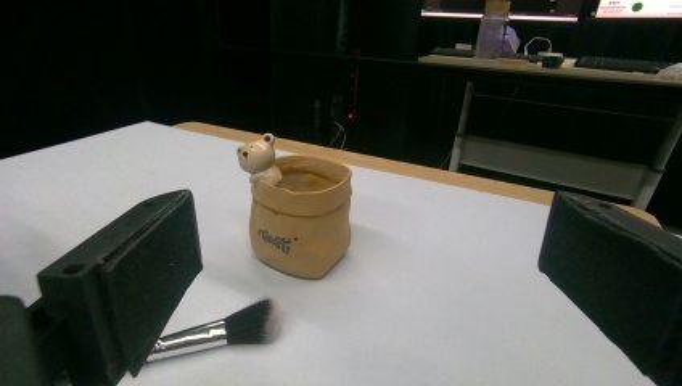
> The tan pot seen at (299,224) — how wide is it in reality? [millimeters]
~75 mm
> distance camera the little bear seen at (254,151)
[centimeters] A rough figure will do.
~25 cm
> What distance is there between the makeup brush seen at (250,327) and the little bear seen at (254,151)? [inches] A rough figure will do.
~5 in
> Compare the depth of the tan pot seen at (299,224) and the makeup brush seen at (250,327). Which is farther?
The tan pot
